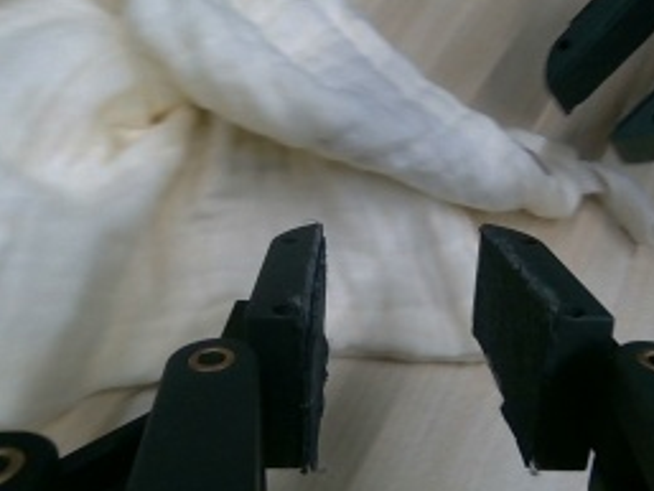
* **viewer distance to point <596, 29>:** 14.2cm
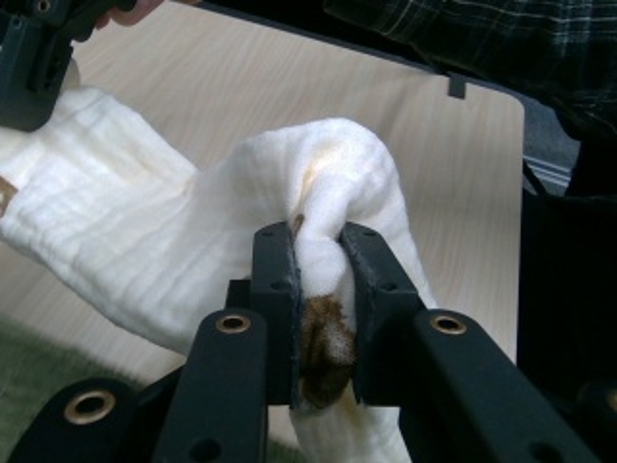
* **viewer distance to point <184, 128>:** 43.4cm
